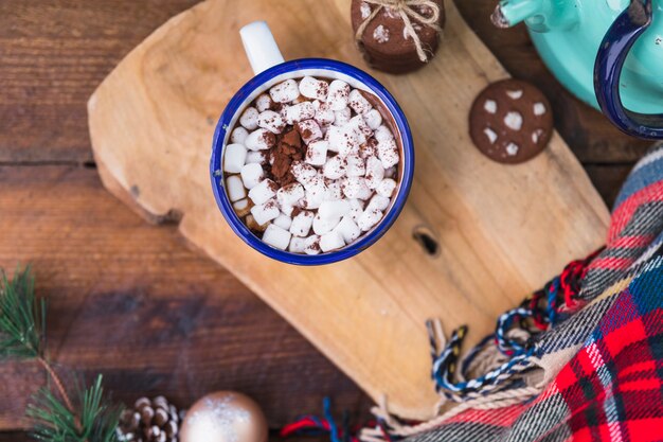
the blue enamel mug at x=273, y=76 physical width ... 0.09m
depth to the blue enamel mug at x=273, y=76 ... 0.48m
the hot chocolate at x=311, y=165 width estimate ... 0.08m
